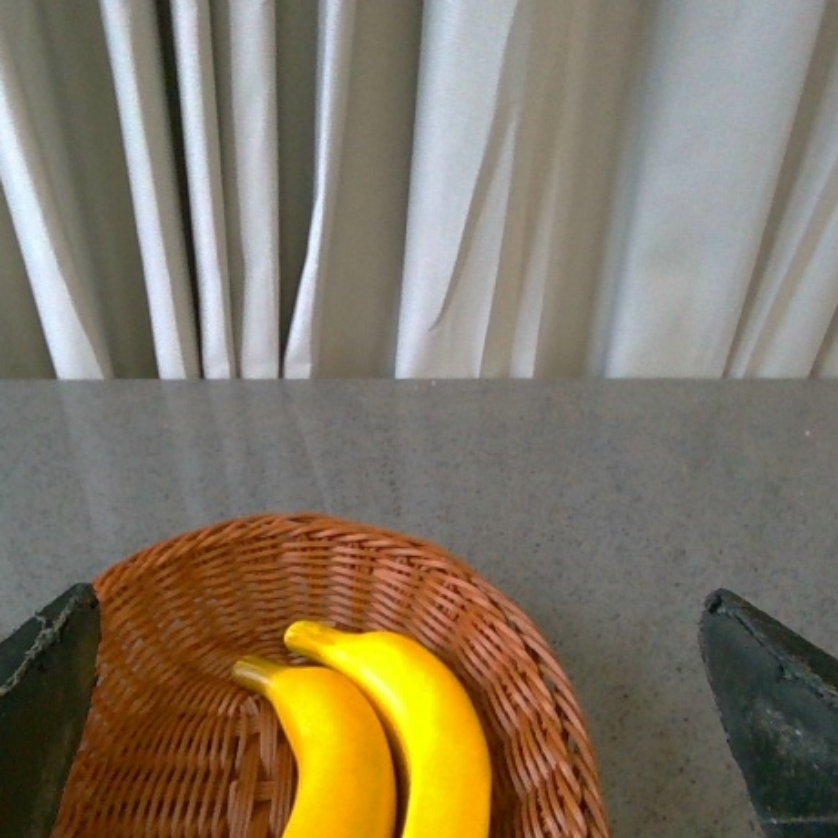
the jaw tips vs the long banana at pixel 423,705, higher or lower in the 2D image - Higher.
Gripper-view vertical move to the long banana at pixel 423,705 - Down.
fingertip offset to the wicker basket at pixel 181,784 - 7.8 cm left, then 21.5 cm down, then 12.2 cm forward.
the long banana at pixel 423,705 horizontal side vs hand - Right.
